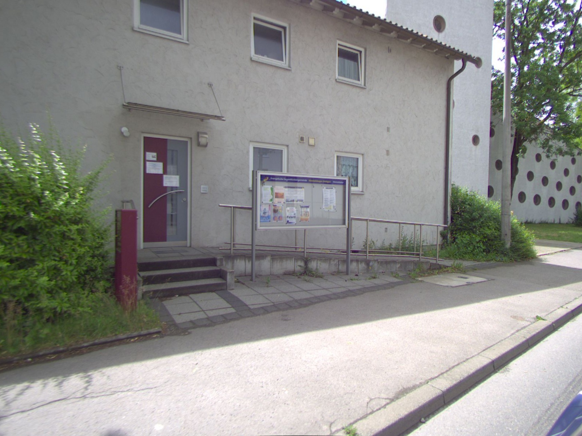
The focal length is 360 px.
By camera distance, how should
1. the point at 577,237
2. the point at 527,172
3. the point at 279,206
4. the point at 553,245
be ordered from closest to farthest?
the point at 279,206, the point at 553,245, the point at 577,237, the point at 527,172

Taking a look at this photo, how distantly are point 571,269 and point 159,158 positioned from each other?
10012mm

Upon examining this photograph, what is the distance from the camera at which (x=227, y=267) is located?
6.43 meters

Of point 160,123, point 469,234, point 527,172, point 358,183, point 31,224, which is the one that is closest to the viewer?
point 31,224

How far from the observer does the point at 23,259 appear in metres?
3.63

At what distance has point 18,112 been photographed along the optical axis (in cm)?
589

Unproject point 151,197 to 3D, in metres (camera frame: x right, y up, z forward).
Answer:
(-2.71, 0.38, 7.09)

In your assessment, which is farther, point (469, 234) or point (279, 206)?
point (469, 234)

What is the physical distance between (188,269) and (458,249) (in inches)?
308

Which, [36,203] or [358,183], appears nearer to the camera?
[36,203]

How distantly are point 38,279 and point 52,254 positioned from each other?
32cm

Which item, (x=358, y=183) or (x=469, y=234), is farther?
(x=469, y=234)

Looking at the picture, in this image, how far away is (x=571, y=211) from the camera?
33842mm

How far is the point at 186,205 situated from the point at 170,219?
0.43 metres

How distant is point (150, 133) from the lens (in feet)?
23.1

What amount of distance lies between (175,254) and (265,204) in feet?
5.87

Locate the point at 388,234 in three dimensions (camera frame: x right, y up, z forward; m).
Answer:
(2.77, -0.46, 10.21)

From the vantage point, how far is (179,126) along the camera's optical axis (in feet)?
23.5

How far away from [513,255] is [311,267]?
6854mm

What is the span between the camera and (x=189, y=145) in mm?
7434

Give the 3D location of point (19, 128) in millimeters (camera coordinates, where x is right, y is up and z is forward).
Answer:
(-4312, 1367, 5852)

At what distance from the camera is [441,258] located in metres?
8.55

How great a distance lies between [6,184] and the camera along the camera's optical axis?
3725 millimetres
